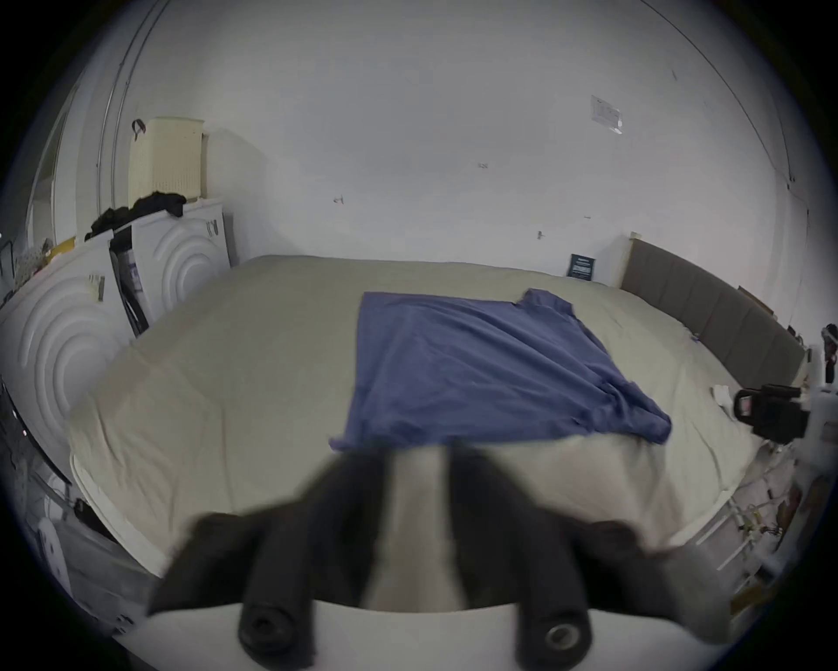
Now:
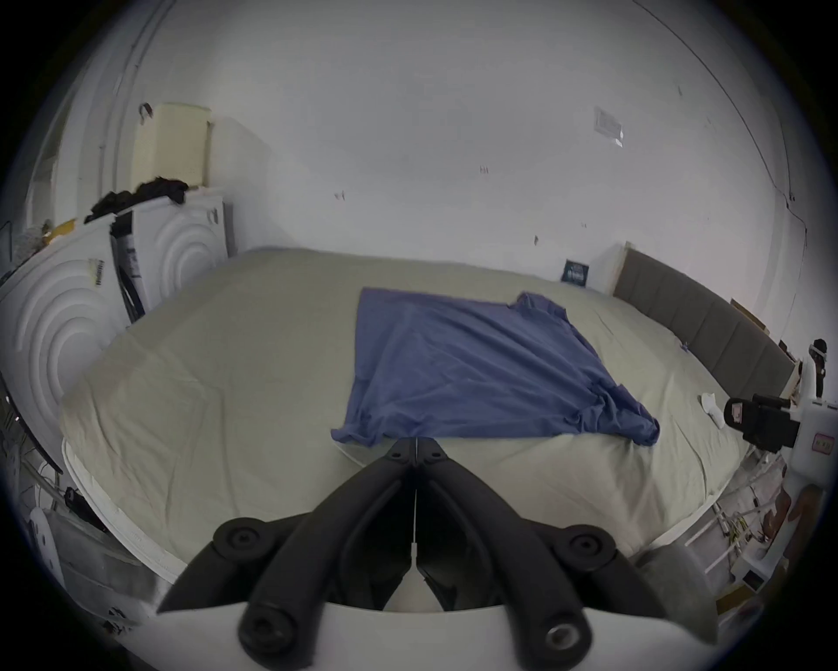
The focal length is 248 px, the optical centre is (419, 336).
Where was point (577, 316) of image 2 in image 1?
[585, 311]
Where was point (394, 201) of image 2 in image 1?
[393, 203]
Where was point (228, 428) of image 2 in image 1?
[230, 439]
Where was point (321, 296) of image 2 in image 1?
[322, 302]
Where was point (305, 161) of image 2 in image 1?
[302, 168]
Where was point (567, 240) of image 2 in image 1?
[570, 233]
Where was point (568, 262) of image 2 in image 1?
[574, 256]
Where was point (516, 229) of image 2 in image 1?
[519, 225]
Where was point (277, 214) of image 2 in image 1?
[278, 222]
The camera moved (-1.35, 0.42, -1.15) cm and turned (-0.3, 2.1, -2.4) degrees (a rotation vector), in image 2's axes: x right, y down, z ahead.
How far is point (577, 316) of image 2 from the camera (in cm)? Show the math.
Match in image 1: (585, 311)
Lens distortion: too large to triangulate
Estimated depth: about 76.1 cm
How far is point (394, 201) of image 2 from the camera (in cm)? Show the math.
Match in image 1: (393, 203)
Lens distortion: too large to triangulate
Estimated depth: about 101.9 cm
